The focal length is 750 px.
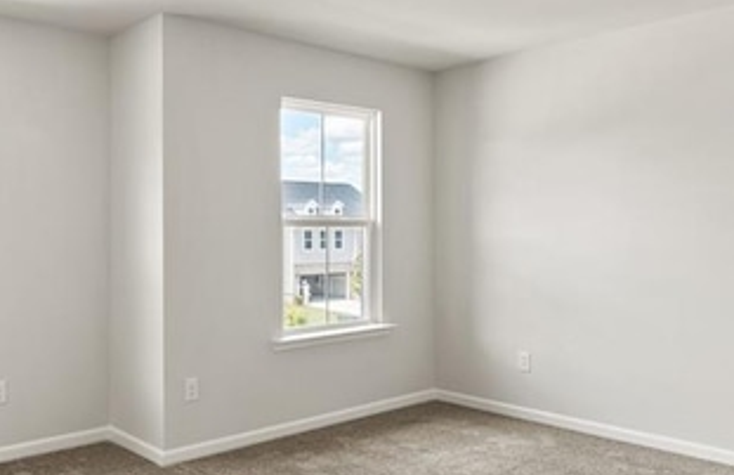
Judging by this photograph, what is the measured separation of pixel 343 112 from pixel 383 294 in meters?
1.25

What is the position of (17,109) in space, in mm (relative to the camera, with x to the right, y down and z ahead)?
(-1873, -681, 3854)

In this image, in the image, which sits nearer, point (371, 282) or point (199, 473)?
point (199, 473)

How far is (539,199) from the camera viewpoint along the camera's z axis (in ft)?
16.0

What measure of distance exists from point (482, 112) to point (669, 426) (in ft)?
7.34

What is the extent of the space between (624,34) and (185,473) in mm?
3404

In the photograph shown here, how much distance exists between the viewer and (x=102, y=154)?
4222 mm

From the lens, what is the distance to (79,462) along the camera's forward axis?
12.6 ft

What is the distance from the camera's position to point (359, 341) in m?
4.93

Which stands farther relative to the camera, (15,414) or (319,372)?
(319,372)

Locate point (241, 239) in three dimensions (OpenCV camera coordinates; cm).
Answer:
(-73, 1, 426)

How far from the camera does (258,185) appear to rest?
4.34m

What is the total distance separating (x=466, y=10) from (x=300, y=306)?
1.98 m

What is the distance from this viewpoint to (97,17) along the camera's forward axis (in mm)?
3872

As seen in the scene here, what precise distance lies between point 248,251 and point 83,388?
1217 mm

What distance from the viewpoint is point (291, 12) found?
3.94m

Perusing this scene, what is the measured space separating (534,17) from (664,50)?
29.1 inches

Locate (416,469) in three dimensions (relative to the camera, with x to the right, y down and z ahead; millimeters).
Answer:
(236, 1172, 3901)

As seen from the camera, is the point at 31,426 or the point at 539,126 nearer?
the point at 31,426

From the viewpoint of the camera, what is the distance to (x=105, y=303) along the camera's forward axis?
4257mm

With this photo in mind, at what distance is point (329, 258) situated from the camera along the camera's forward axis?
16.0 feet
